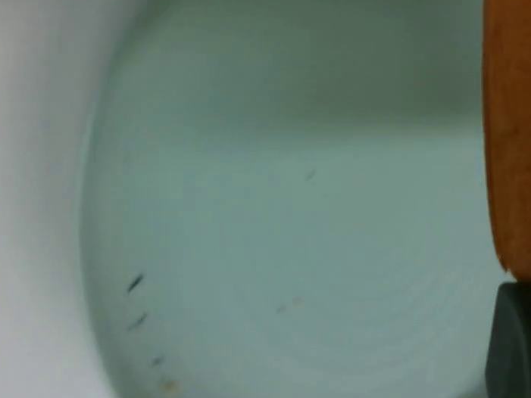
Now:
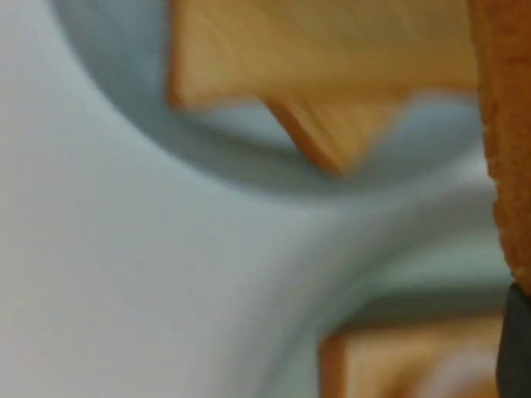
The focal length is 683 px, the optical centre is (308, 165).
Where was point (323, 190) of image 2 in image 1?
out of view
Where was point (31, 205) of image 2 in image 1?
out of view
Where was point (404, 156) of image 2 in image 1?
out of view
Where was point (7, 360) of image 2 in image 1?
out of view
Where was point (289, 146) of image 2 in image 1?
out of view
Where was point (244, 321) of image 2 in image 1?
[26, 42]
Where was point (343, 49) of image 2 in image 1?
out of view
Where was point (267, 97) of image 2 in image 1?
out of view
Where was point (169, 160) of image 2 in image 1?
out of view
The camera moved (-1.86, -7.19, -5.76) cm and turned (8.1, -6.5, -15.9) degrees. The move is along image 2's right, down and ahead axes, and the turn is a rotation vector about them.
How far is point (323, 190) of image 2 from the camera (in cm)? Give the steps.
Same point in image 1: out of view, so can't triangulate
Depth ~ 22.9 cm
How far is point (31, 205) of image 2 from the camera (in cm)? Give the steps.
Same point in image 1: out of view, so can't triangulate
Depth ~ 19.5 cm
